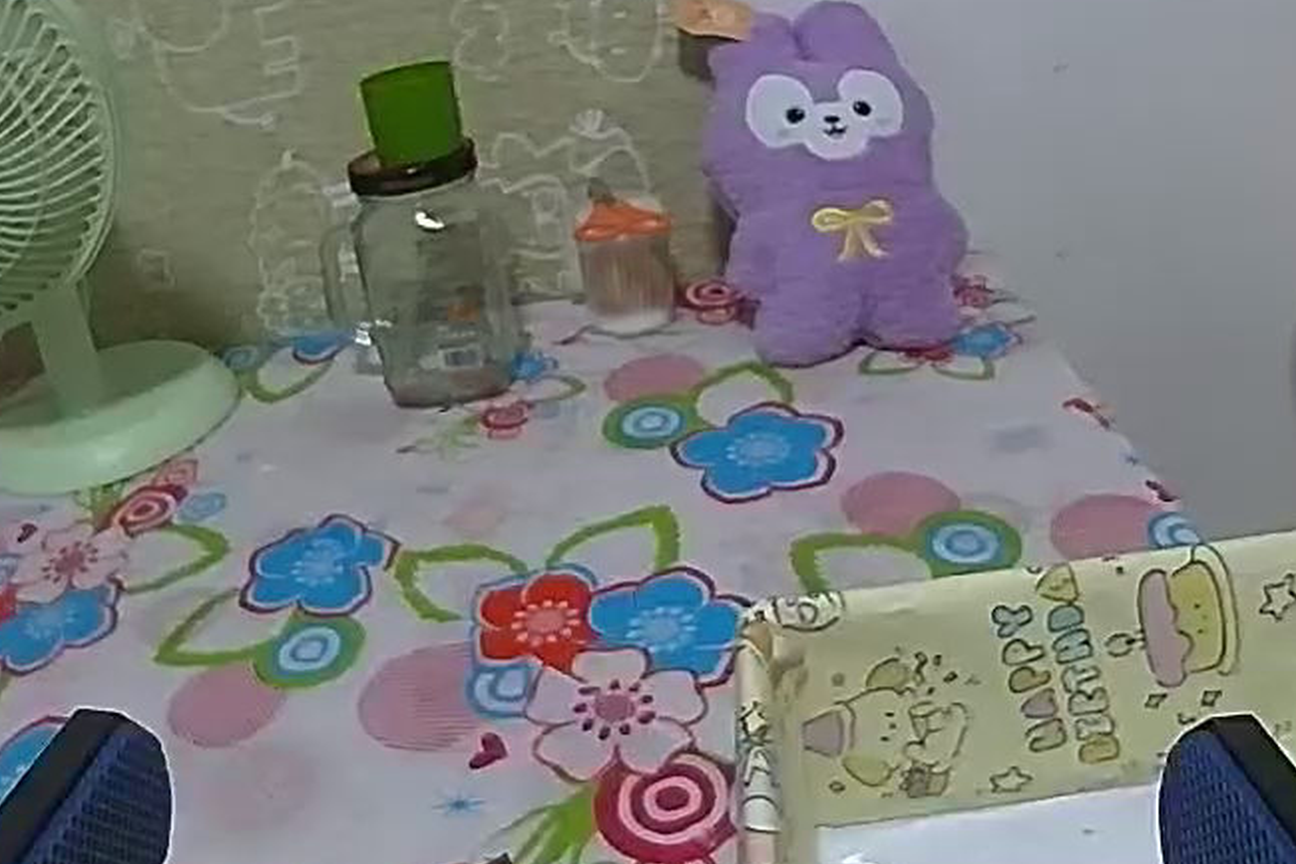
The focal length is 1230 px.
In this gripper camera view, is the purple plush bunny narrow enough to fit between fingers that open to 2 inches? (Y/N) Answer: N.
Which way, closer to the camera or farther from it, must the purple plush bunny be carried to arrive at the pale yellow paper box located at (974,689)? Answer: Closer.
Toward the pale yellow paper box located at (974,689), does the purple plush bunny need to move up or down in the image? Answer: Down.
